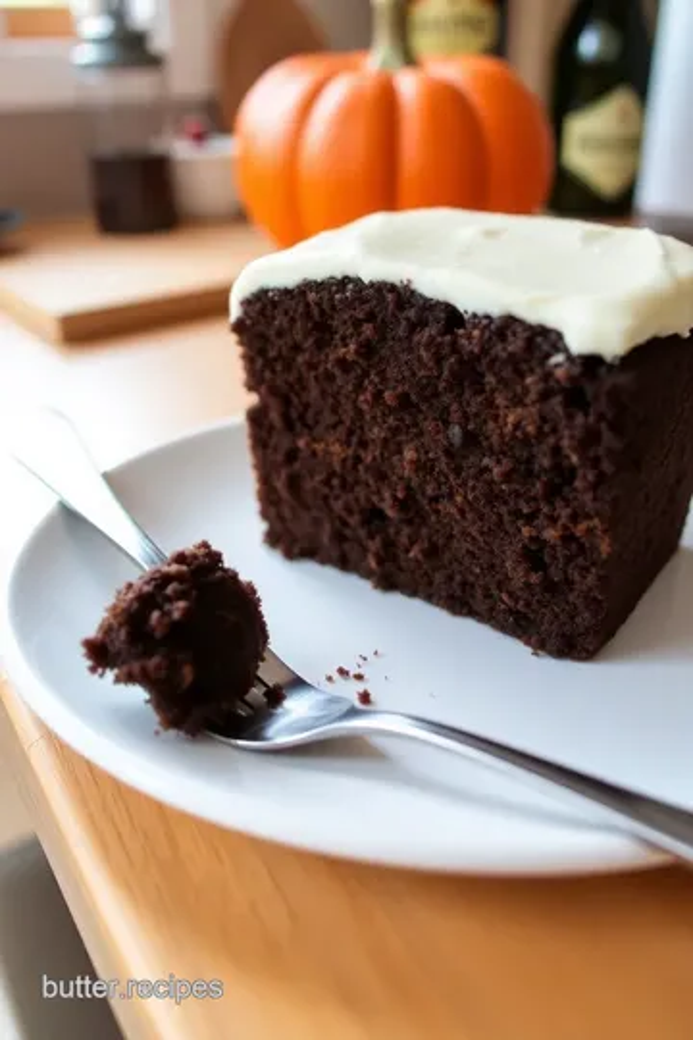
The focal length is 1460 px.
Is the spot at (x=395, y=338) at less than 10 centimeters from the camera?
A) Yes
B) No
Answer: B)
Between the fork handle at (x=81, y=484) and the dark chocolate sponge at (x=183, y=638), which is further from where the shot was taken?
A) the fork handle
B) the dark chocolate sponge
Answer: A)
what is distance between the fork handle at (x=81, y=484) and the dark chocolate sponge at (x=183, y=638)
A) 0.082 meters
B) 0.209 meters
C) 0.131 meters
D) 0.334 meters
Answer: A)
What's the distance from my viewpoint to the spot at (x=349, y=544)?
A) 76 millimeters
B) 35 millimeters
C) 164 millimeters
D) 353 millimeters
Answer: D)
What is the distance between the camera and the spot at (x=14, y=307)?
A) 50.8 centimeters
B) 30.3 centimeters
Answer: A)
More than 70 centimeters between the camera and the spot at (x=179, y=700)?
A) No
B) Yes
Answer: A)
